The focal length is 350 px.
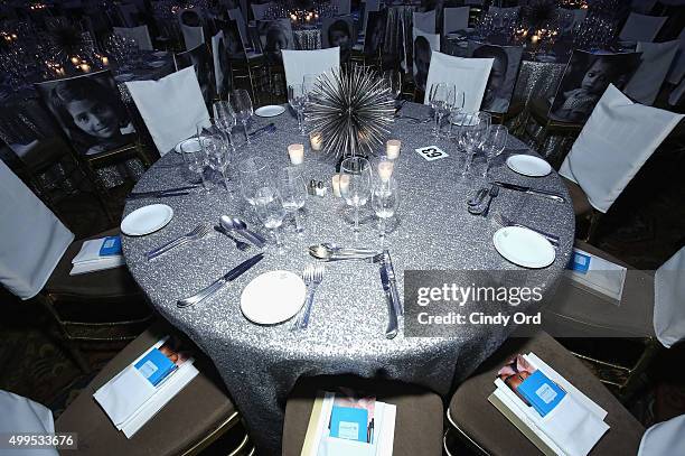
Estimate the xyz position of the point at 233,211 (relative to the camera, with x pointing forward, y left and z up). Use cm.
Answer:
(132, 41, 6)

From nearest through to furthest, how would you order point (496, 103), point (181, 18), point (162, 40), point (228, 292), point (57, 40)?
point (228, 292)
point (496, 103)
point (57, 40)
point (181, 18)
point (162, 40)

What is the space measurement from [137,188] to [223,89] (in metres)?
2.32

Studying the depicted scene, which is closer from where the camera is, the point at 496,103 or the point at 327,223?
the point at 327,223

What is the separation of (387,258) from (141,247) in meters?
0.82

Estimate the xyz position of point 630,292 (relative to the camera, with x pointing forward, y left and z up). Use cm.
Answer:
(145, -120, -27)

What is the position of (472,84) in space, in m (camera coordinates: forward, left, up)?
(2.34, -0.88, 0.96)

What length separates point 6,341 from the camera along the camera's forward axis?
2037mm

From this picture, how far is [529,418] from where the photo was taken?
3.41 feet

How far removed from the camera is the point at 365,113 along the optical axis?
1.44 meters

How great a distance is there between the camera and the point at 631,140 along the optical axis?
5.53 ft

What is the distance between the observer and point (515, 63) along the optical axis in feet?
8.98

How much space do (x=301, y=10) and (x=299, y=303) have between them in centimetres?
503

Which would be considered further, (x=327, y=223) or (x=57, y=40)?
(x=57, y=40)

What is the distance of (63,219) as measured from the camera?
9.36 feet

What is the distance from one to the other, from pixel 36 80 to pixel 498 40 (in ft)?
14.1

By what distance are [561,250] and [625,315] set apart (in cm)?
58

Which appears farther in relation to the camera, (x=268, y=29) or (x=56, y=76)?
(x=268, y=29)

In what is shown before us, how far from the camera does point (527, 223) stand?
1.20 meters

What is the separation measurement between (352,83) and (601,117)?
1408mm

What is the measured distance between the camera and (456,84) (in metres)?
2.39

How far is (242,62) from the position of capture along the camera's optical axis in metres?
4.21

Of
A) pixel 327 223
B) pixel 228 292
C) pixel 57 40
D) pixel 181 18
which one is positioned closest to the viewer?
pixel 228 292
